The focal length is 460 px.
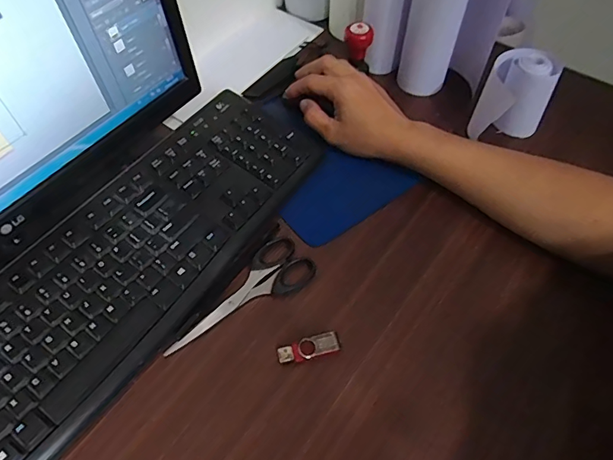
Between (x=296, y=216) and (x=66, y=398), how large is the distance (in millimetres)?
265

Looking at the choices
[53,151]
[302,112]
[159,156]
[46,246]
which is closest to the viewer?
[53,151]

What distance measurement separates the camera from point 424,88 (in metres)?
0.593

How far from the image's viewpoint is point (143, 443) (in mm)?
356

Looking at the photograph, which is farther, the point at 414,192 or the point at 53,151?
the point at 414,192

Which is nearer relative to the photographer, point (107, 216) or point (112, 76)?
point (112, 76)

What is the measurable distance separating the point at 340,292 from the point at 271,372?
0.337 ft

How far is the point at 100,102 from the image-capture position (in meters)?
0.386

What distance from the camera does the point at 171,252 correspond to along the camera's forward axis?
1.394 ft

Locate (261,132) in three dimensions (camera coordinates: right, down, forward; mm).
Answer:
(-51, -109, 510)

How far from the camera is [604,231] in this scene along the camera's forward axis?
1.336 feet

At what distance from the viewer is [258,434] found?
0.363 meters

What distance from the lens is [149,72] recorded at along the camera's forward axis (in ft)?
1.364

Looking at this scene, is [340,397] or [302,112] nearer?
[340,397]

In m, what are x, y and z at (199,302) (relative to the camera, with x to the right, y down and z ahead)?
(-0.097, 0.066, 0.417)

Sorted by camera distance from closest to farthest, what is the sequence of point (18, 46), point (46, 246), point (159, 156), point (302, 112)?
point (18, 46), point (46, 246), point (159, 156), point (302, 112)

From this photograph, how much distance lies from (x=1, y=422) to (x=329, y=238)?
0.325m

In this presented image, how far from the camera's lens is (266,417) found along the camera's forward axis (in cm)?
36.8

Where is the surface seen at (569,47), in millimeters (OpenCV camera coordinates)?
(449, -312, 779)

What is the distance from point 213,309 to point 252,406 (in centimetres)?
9.3

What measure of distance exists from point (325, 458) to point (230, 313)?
14.5 centimetres

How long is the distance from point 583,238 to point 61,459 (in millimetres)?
475

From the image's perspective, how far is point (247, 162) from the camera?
1.604 feet
